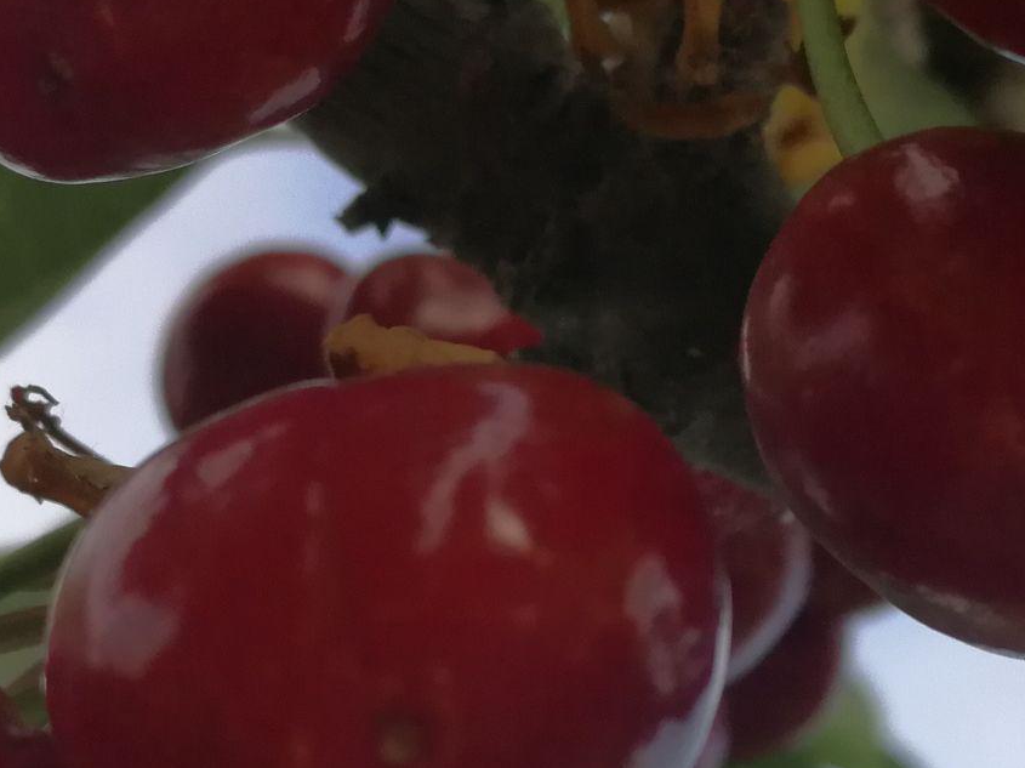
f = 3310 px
<question>For this image, determine the depth of the red cherry at (388, 655).</question>
<answer>10.8 cm</answer>
